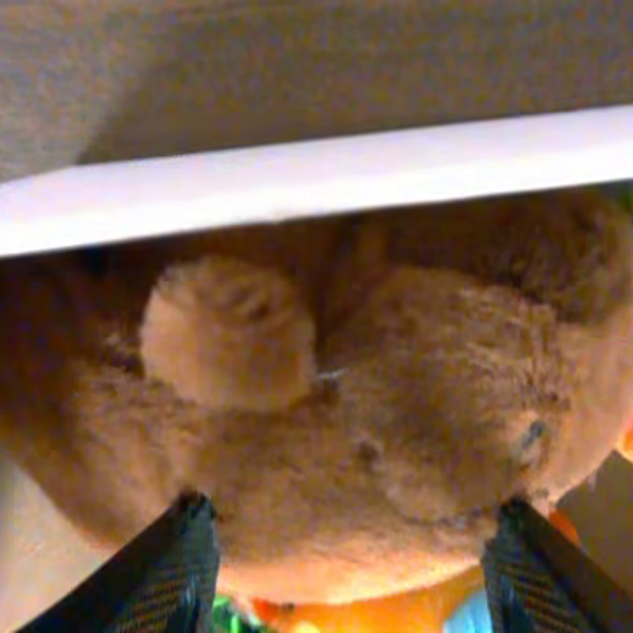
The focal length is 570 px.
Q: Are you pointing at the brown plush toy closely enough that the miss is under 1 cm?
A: No.
